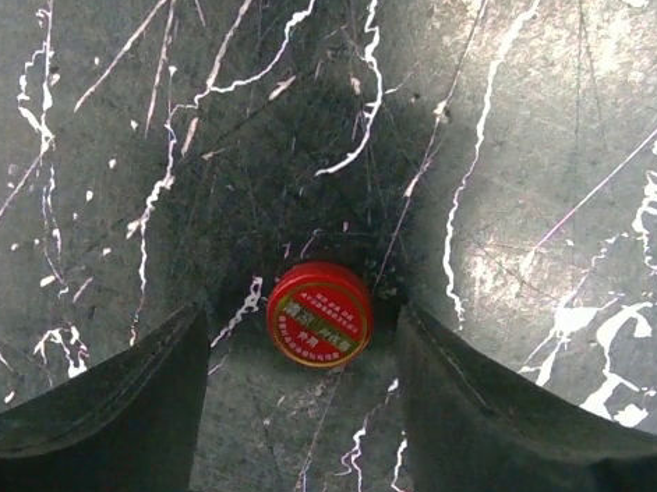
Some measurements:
> Is the small round red cap located at (320, 312) nearer to the point the photo was taken from than the point at (250, 418)? True or false?
true
> Tell me how far into the scene the point at (25, 283) sits, measured from the camera. Give it in mm. Spell it out.
one hundred fifty-five millimetres
> How far away does the point at (640, 417) sit from the point where this was shot? Give it in mm. Spell it out.
one hundred sixty millimetres
> what depth is the point at (470, 206) at
Give it in mm. Spell it out.
one hundred forty-one millimetres
> How far away from the viewer does the point at (466, 230) sit? Give it in mm. Spell it out.
one hundred forty-four millimetres
> Work out how far the point at (516, 60) is from the camera's viewpoint. Give it in mm. Spell it out.
one hundred twenty-nine millimetres
> Does the gap between the lens and the point at (248, 266) exceed 90 millimetres? True or false?
true
> how far apart the small round red cap located at (320, 312) and the point at (250, 418)
Give it in mm. Spell it out.
forty-four millimetres
